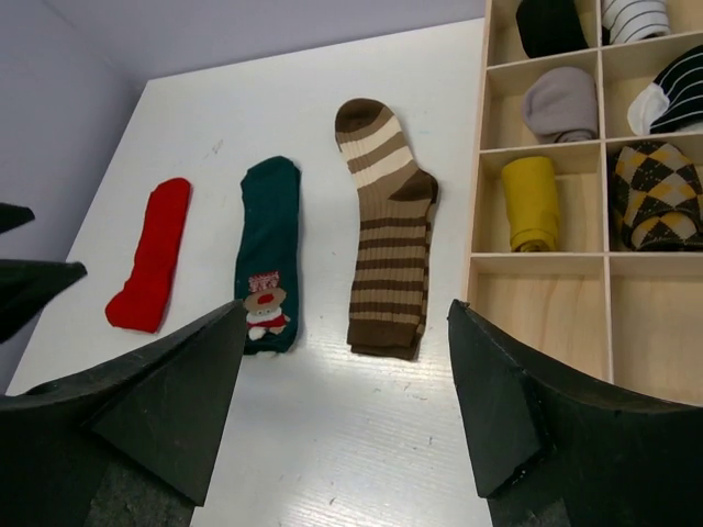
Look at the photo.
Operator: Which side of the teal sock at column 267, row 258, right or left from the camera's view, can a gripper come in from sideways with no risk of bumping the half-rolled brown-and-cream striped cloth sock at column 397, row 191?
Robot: left
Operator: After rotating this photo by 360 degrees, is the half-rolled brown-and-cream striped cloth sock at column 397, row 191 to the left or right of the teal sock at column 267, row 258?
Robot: right
